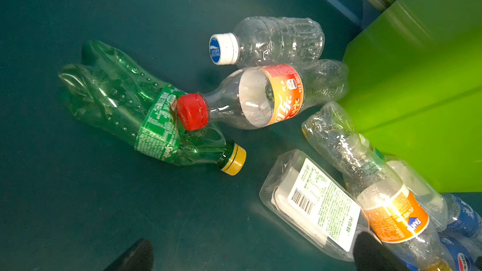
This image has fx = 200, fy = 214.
Camera's view: is leftward or rightward the way to push the white label near [316, 196] so it ends up touching the green bottle near [114, 97]? leftward
Which way would you flick the white label near [316, 196], right or left from the camera's view, to shrink its gap to the green bottle near [114, 97]? left
